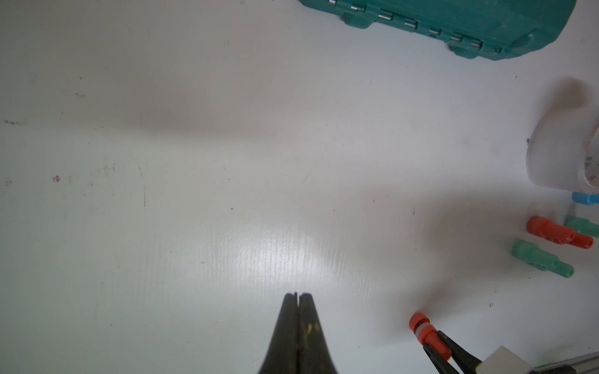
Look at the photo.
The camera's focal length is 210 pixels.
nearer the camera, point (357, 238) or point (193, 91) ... point (193, 91)
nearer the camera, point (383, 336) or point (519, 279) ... point (383, 336)
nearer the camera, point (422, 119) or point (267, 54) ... point (267, 54)
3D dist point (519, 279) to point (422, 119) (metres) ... 0.303
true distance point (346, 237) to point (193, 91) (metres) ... 0.193
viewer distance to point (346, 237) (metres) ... 0.227
